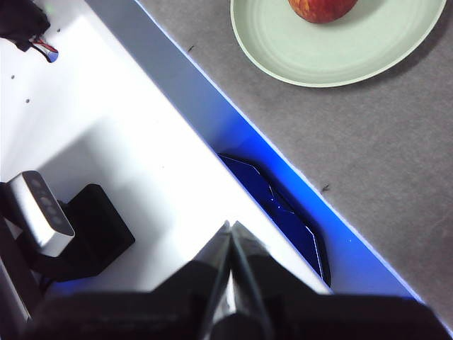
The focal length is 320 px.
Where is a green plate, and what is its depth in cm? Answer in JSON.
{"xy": [340, 49], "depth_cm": 31.8}
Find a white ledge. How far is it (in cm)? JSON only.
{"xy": [106, 163], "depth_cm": 38.0}
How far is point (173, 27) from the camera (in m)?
0.38
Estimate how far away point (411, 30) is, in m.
0.29
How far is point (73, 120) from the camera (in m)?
0.41
